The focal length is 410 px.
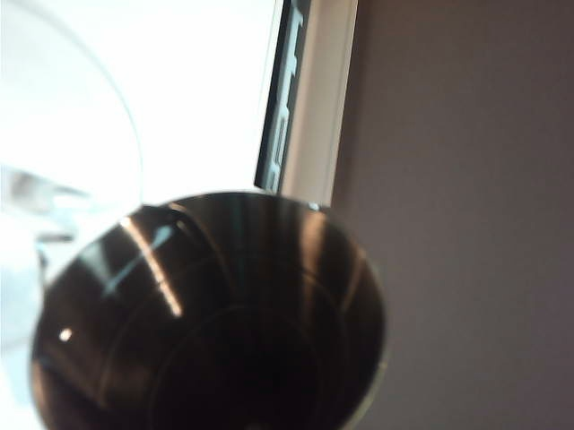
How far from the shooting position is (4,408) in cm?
25.4

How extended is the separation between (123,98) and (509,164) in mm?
390

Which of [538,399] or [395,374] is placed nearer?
[538,399]

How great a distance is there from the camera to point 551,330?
0.400 m

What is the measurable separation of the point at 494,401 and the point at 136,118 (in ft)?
1.405

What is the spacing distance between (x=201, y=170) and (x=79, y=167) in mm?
122

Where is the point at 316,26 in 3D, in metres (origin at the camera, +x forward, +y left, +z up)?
(0.570, -0.033, 0.261)

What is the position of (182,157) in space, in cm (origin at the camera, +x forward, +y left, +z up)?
(37.2, 10.0, 5.2)

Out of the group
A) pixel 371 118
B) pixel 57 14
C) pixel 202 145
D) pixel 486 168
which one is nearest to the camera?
pixel 57 14

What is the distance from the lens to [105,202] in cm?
30.8

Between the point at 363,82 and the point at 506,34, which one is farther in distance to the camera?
the point at 363,82

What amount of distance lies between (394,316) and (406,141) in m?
0.212

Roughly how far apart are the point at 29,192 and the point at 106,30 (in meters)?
0.131

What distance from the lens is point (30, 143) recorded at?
259 mm

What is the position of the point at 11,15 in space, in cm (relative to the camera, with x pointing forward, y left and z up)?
(24.4, 16.9, 12.0)

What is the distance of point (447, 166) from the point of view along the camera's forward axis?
47.5 centimetres

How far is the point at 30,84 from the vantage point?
25.7 cm

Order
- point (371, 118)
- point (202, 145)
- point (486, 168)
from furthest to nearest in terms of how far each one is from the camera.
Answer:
1. point (371, 118)
2. point (486, 168)
3. point (202, 145)

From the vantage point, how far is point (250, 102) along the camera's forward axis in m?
0.454

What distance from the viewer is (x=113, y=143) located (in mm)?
310

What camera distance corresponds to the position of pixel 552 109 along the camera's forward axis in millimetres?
437

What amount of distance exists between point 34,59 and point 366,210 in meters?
0.377
